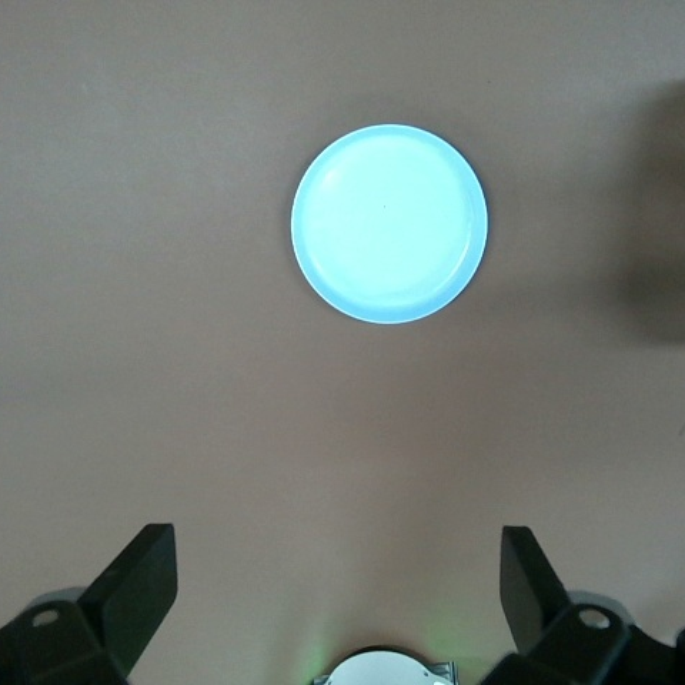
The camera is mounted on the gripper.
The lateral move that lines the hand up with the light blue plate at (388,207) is 25 millimeters right.
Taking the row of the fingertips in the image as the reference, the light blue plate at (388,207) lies above it.
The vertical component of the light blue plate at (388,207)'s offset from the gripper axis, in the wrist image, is 164 millimeters up.
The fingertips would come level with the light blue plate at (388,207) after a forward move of 382 millimeters.
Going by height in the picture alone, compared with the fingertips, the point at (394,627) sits lower.
